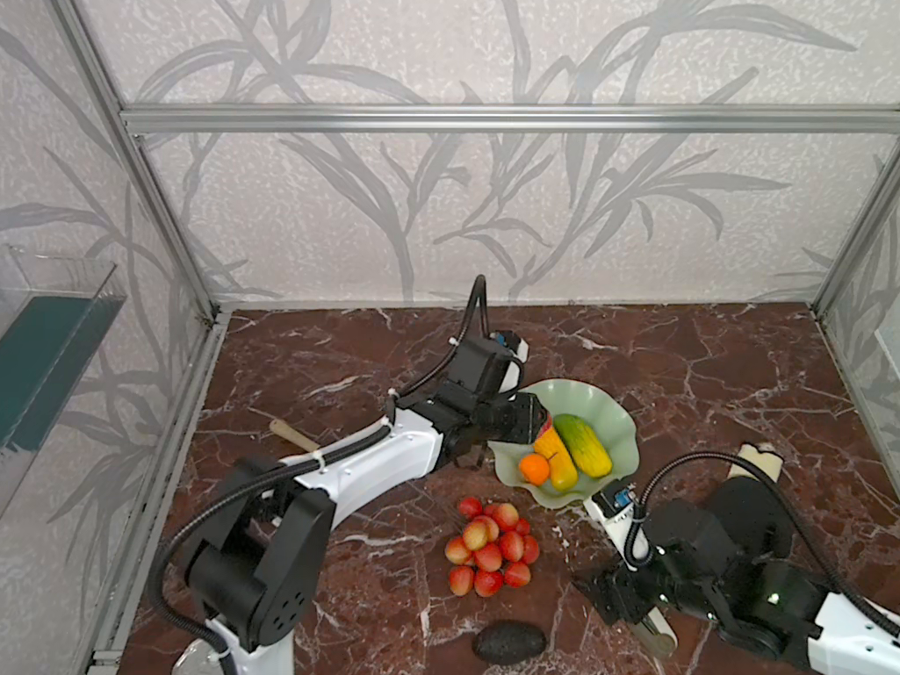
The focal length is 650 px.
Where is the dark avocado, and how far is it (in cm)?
(501, 642), 80.1 cm
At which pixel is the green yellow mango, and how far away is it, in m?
(590, 455), 0.978 m
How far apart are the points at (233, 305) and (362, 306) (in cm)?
26.1
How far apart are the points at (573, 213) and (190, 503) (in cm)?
77.9
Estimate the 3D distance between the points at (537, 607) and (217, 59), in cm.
88.9
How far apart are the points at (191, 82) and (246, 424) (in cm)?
52.6
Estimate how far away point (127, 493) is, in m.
1.024
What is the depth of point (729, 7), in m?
0.868
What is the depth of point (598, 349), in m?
1.172
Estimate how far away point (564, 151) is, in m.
1.034
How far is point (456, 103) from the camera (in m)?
0.966
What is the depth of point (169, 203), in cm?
107.3
